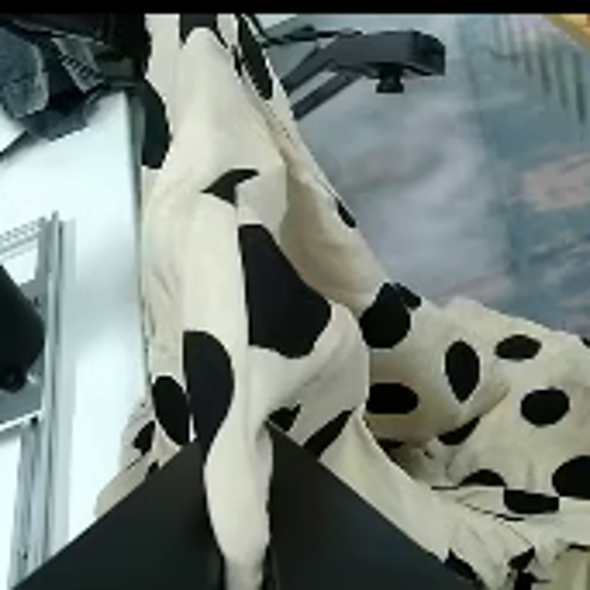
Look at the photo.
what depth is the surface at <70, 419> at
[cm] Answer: I'd say 59.5 centimetres.
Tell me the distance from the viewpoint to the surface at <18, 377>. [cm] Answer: About 62.4 centimetres.
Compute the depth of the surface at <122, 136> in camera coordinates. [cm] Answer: 96.0 centimetres or so.
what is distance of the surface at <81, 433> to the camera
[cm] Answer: Depth: 57.8 centimetres.
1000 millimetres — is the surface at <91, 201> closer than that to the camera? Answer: yes
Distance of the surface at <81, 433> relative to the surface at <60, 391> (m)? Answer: approx 0.059 metres
